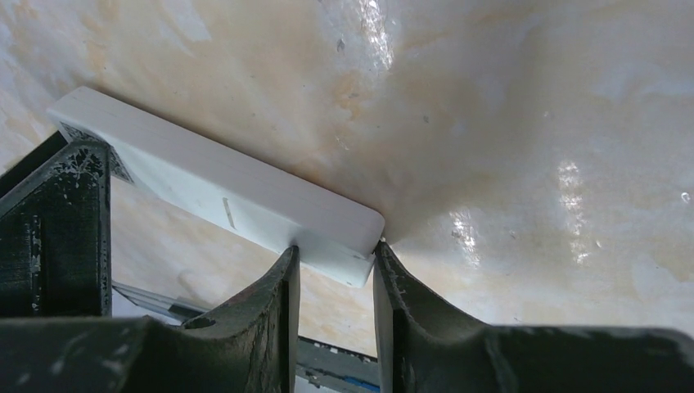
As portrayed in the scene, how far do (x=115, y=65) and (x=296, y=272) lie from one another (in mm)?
112

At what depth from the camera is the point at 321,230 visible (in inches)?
4.93

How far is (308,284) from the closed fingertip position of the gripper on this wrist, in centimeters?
8.0

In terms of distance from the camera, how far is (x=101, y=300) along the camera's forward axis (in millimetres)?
147

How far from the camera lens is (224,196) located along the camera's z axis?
13.6 cm

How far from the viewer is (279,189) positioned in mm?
132

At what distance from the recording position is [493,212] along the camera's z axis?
0.110 m

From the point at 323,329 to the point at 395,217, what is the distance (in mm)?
173

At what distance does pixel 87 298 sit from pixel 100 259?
17 millimetres

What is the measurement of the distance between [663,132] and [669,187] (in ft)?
0.052

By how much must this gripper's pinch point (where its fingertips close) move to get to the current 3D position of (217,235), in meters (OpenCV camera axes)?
(-0.079, 0.003, 0.076)

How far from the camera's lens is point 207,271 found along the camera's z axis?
0.977ft

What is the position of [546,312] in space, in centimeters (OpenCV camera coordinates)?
(7.7, 4.4, 13.6)

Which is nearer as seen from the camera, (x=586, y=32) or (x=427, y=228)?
(x=586, y=32)

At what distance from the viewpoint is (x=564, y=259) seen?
0.366 ft

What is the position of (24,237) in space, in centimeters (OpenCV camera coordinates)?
(-12.0, 1.4, 13.0)

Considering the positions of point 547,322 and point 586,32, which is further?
point 547,322

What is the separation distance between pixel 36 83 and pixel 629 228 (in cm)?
25.9

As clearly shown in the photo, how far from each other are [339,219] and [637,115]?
0.286 feet

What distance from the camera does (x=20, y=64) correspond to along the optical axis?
17.1cm

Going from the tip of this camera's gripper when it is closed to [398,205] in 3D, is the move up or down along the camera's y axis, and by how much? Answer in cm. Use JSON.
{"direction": "up", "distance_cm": 1.8}

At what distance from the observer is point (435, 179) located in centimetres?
11.0

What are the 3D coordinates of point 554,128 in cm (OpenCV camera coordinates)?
(4.9, -1.6, 8.3)

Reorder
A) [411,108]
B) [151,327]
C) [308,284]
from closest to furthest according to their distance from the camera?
1. [151,327]
2. [411,108]
3. [308,284]

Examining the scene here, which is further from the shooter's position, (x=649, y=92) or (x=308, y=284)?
(x=308, y=284)

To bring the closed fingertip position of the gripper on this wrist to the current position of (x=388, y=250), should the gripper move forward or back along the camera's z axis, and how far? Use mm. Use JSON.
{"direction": "back", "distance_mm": 21}

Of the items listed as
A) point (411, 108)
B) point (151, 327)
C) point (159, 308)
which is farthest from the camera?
point (159, 308)
